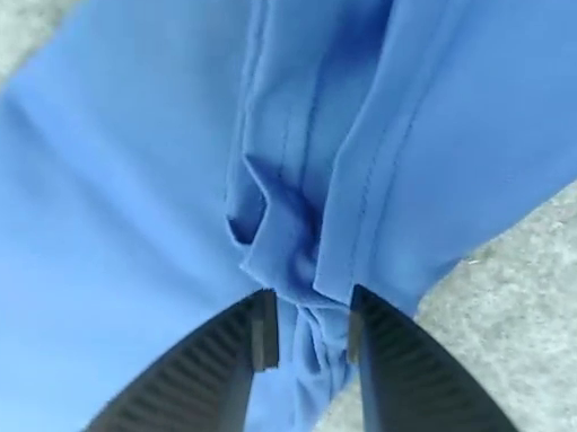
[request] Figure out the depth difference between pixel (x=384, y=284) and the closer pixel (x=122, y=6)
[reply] 0.9 inches
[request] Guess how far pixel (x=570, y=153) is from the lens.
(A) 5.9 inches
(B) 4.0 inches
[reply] (A) 5.9 inches
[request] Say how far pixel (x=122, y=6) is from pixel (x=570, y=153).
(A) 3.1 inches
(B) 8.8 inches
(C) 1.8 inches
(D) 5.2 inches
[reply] (D) 5.2 inches
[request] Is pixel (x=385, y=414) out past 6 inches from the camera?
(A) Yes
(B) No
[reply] (B) No
